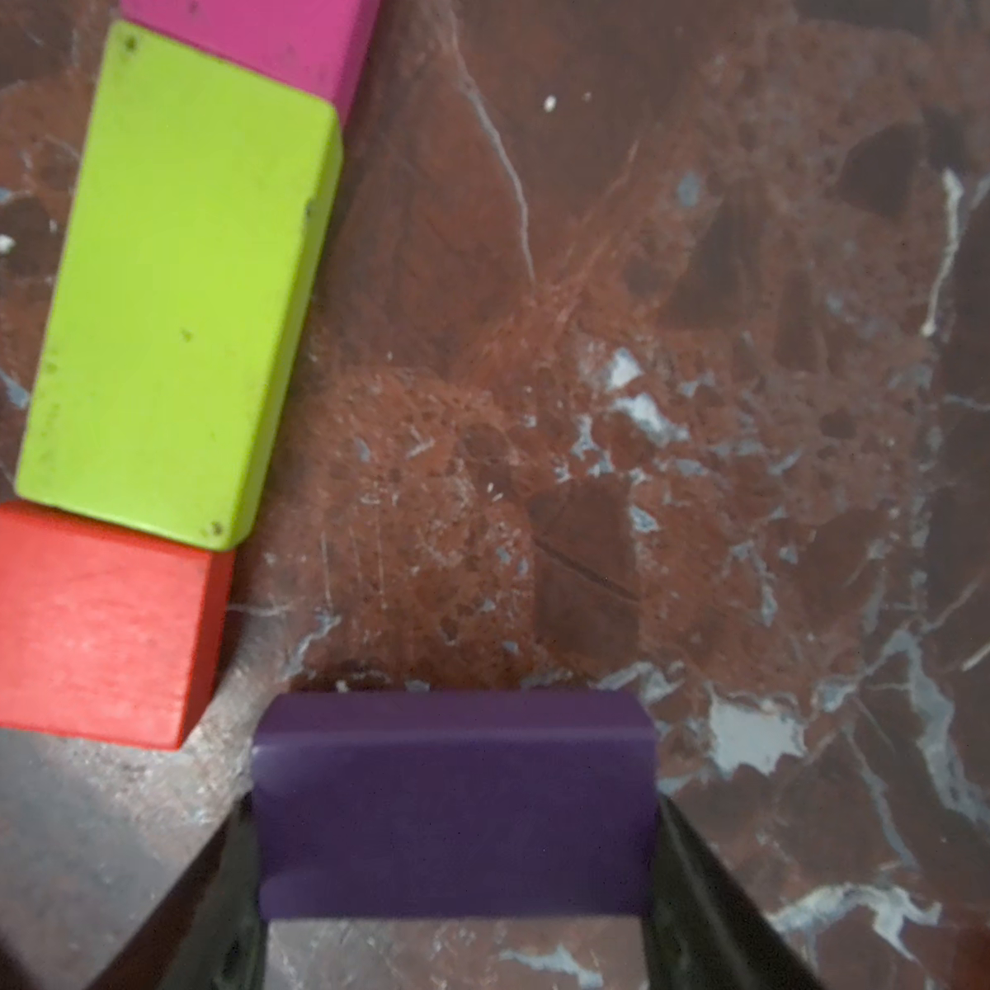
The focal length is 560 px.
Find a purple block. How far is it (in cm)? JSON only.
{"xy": [478, 802], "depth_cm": 8.3}
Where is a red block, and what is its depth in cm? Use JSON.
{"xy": [103, 603], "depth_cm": 7.9}
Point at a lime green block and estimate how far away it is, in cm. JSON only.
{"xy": [214, 153], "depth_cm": 7.4}
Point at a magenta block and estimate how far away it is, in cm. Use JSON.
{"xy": [301, 43], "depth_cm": 7.3}
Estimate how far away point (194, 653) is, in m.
0.081
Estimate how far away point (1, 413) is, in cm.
8.8
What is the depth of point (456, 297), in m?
0.093
